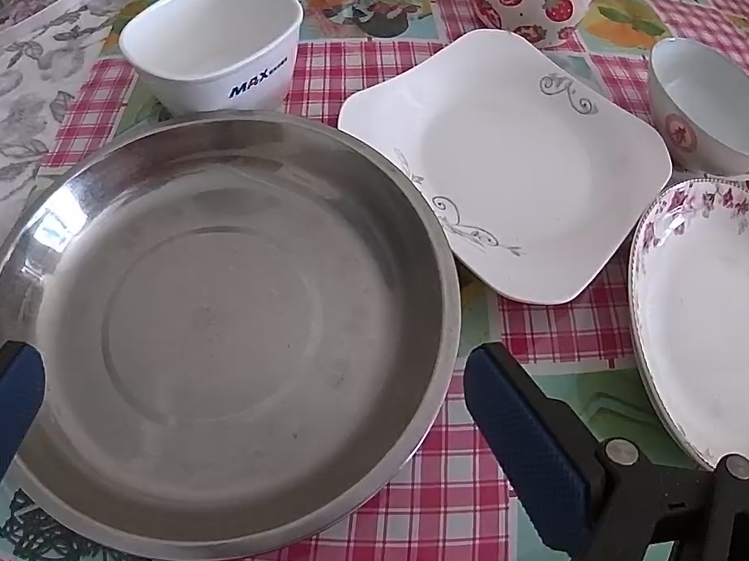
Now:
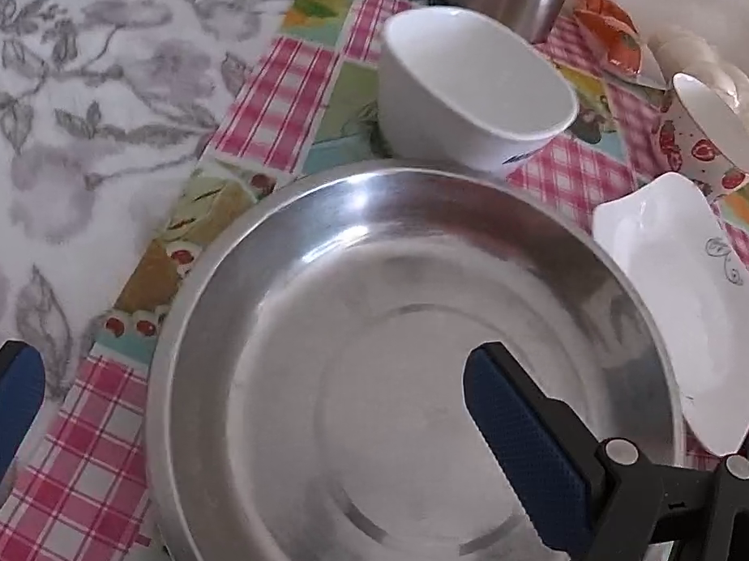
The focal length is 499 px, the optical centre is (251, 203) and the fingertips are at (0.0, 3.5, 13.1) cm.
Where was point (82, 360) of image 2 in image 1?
out of view
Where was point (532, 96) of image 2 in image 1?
[250, 30]
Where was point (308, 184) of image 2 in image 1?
[71, 172]
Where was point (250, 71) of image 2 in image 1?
[72, 99]
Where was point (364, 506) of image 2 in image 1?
[148, 395]
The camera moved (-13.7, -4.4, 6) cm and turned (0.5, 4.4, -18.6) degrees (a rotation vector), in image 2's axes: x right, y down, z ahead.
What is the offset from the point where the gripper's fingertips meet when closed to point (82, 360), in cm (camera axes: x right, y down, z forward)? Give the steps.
Same point in image 1: out of view, so can't triangulate
Depth ~ 18.4 cm
Right of the camera ~ -6.7 cm
Down from the camera ~ 6.3 cm
From the fingertips = (right, down, depth) - fingertips = (-6.7, 6.3, 18.4) - (0.0, 3.5, 13.1) = (-6.7, 2.8, 5.3) cm
Between the fingers? no
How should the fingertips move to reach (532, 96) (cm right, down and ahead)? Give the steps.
Same point in image 1: (250, 30)
Lens distortion: too large to triangulate
Depth ~ 25.9 cm
Right of the camera ~ 16.9 cm
Down from the camera ~ -6.4 cm
From the fingertips = (right, down, depth) - fingertips = (16.9, -6.4, 25.9) - (0.0, 3.5, 13.1) = (16.9, -9.9, 12.8) cm
Between the fingers? no
